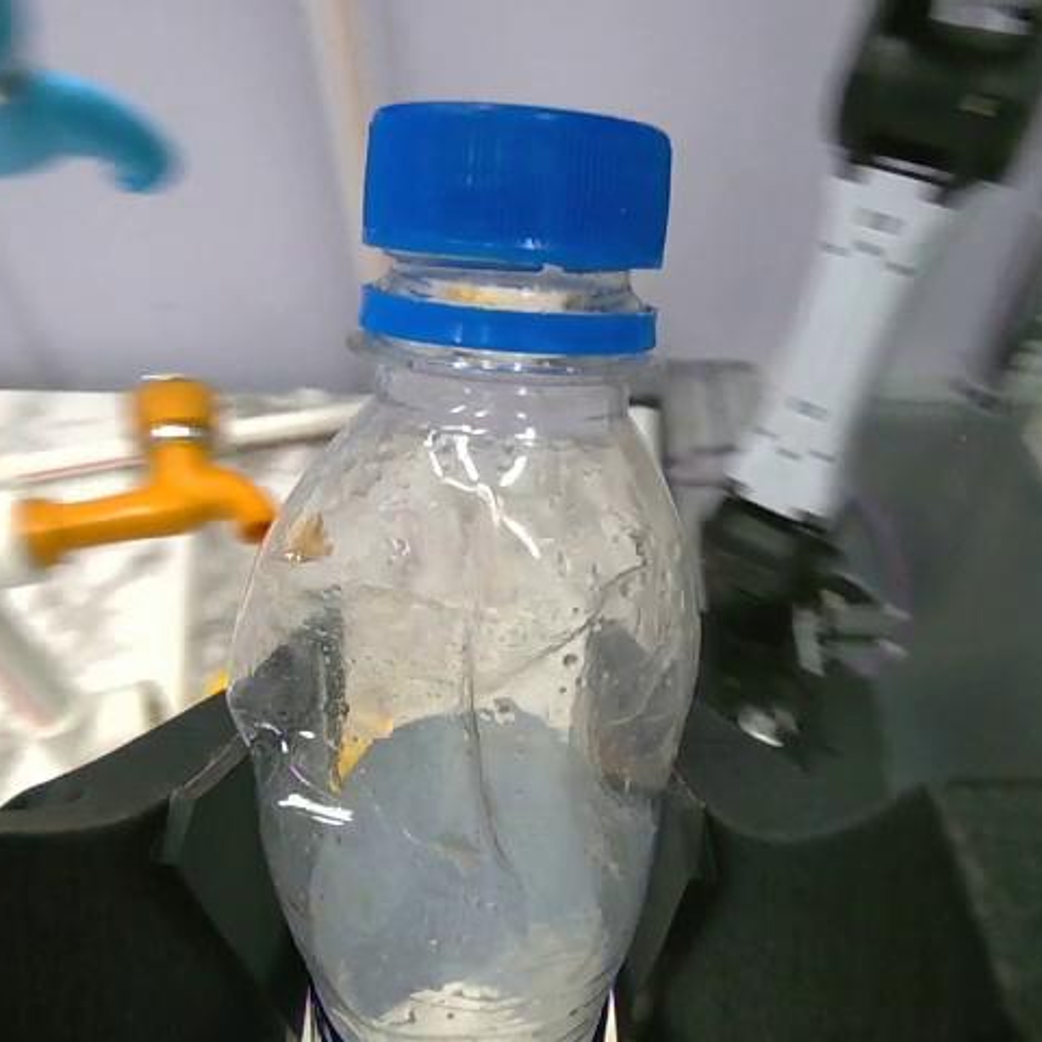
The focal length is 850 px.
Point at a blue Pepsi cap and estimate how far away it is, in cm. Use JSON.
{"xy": [524, 185], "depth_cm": 7.1}
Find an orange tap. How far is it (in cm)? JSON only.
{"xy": [185, 493], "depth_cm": 33.6}
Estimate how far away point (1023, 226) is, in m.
0.686
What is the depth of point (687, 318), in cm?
80.2
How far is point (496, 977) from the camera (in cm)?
8.3
